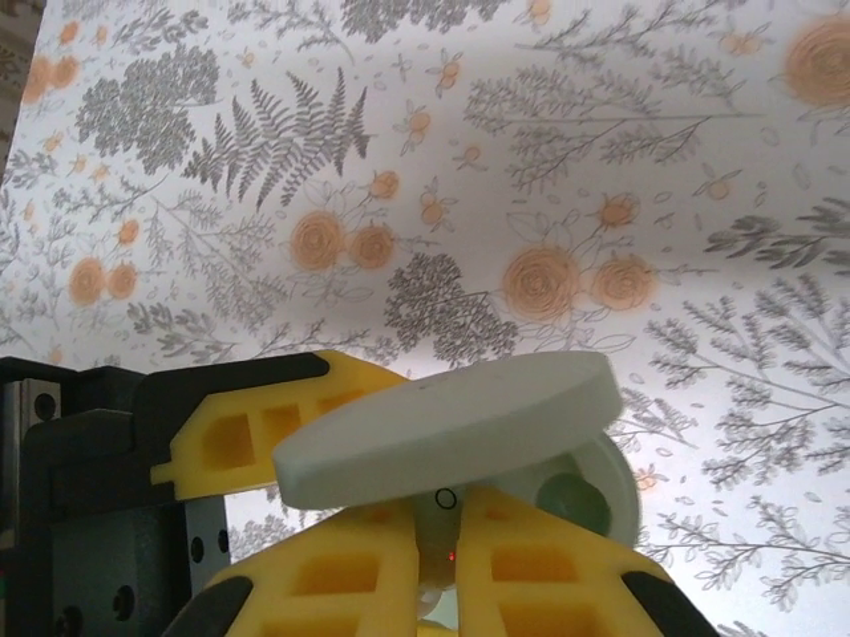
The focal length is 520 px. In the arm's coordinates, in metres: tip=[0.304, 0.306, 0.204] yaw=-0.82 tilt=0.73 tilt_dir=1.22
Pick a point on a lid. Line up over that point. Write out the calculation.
Lid: at (473, 424)
Where the gripper would land: (569, 452)
Gap right in the image ≈ 0.014 m (measured parallel to the ground, though from here the point appears left of the landing spot)
Gap up in the image ≈ 0.017 m
Image right, in the arm's axes = (cos(yaw), sin(yaw)) = (cos(-0.82), sin(-0.82)) = (0.682, -0.731)
Image up, in the arm's axes = (-sin(yaw), cos(yaw)) = (0.731, 0.682)
Move = gap right × image right + gap up × image up = 0.014 × (0.682, -0.731) + 0.017 × (0.731, 0.682) = (0.022, 0.001) m
New position = tip + move = (0.304, 0.306) + (0.022, 0.001) = (0.326, 0.307) m
Distance to move = √(0.022² + 0.001²) = 0.022 m
Already lined up (within 0.02 m)? 0.022 ≥ 0.02, so no
